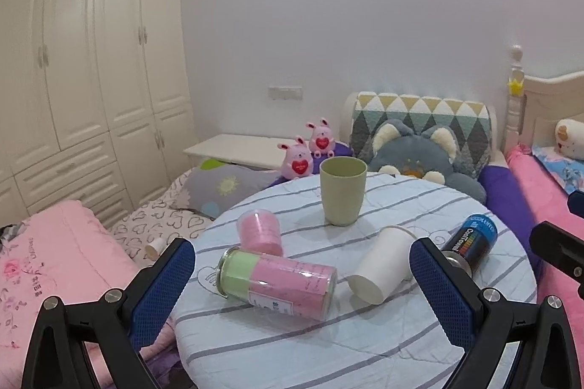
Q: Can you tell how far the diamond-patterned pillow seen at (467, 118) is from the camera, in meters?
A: Roughly 0.974 m from the viewpoint.
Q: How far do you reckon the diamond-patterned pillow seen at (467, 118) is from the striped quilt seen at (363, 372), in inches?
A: They're about 43.7 in apart.
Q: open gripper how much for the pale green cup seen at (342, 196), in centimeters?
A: It's about 7.1 cm across.
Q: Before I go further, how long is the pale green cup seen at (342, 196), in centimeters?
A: Around 12.1 cm, longest side.
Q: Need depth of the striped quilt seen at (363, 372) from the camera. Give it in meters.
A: 0.196 m or so.
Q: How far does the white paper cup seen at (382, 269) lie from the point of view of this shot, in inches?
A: Depth: 10.7 in.
